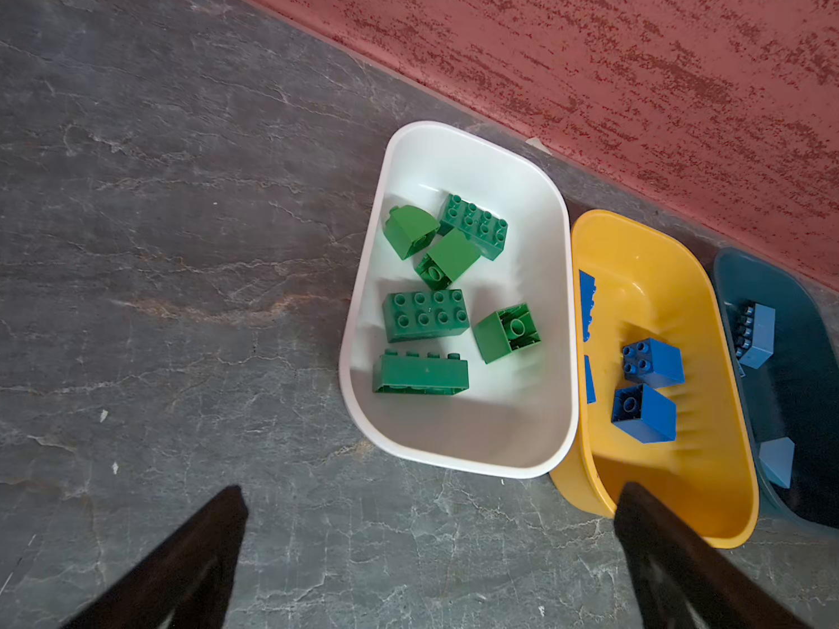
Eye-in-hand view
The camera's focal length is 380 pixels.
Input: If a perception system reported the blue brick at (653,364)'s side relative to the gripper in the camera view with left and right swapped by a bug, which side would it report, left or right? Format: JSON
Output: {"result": "left"}
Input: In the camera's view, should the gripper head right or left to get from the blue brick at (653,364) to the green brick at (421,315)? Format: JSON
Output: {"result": "left"}
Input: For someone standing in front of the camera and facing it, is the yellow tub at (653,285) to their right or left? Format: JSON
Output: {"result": "left"}
